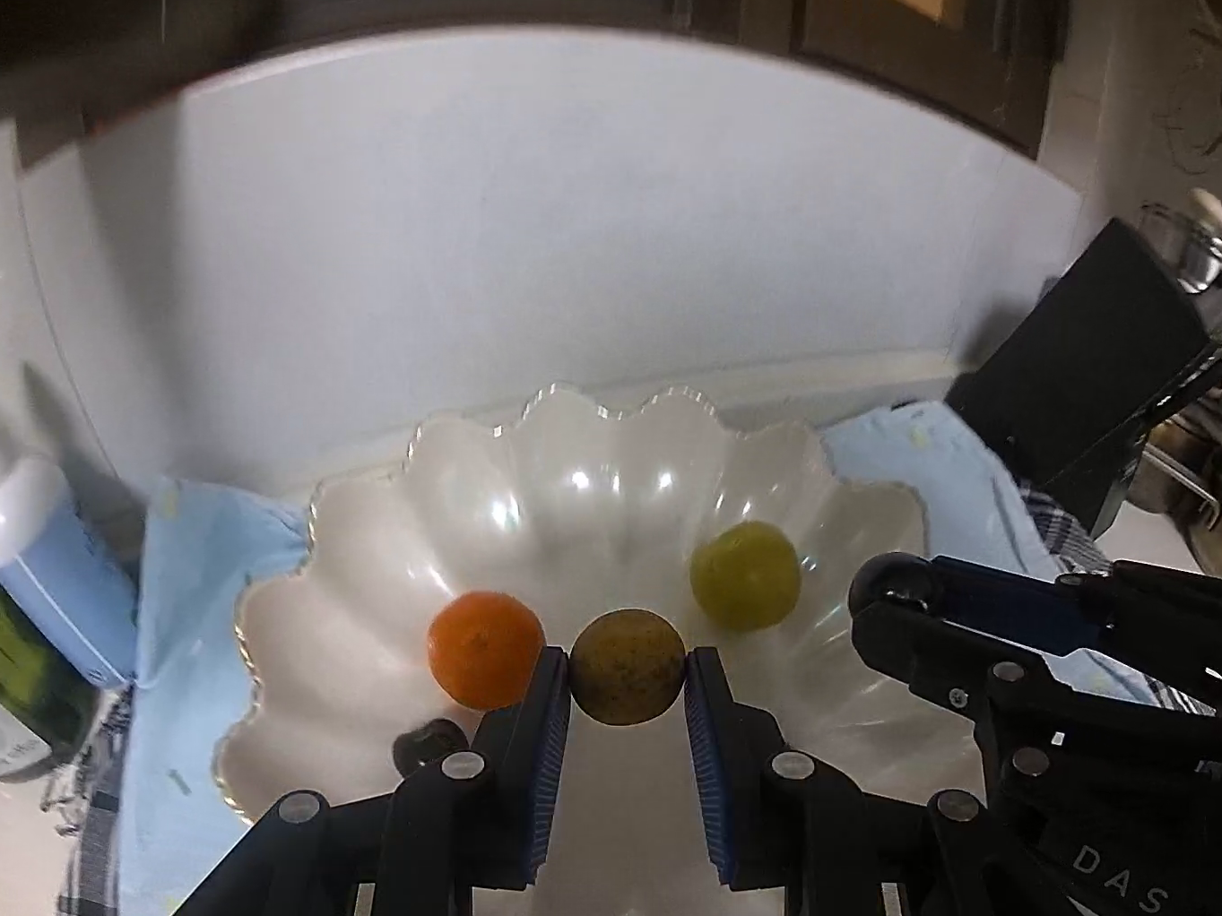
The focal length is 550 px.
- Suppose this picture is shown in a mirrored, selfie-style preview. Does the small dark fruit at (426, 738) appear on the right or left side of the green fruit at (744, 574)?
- right
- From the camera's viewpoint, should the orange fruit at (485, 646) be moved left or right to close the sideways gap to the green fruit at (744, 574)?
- right
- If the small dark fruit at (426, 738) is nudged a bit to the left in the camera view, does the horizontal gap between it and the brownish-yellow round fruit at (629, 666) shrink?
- no
